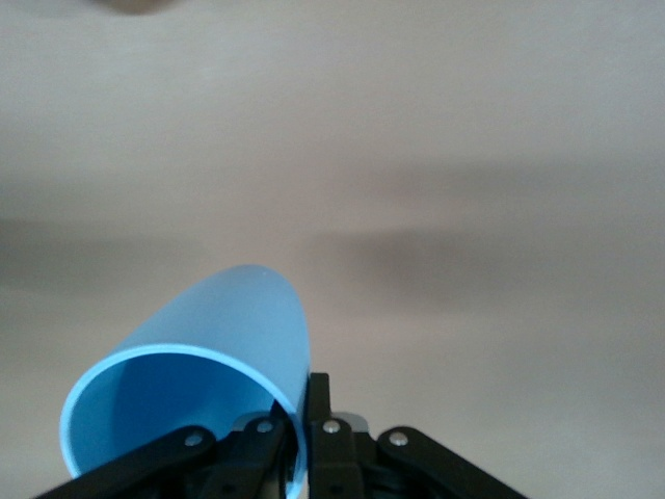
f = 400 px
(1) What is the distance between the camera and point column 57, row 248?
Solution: 39.6 centimeters
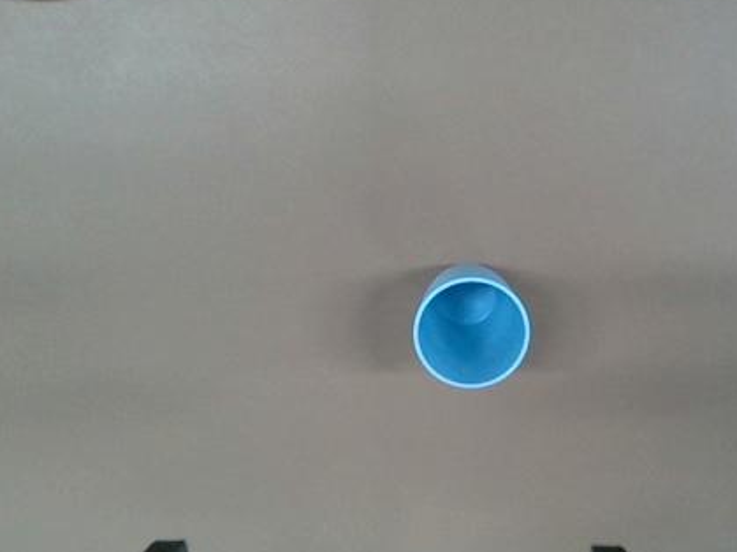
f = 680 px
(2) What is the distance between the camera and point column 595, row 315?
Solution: 54.7 centimeters
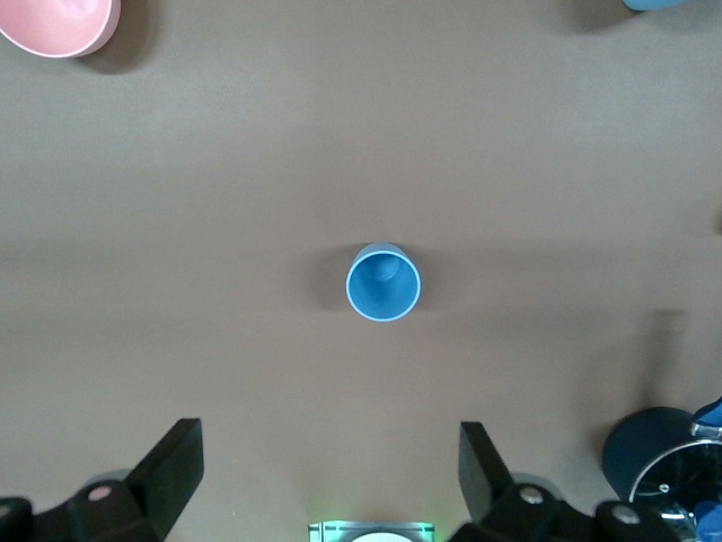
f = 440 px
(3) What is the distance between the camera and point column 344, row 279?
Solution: 56.9 centimeters
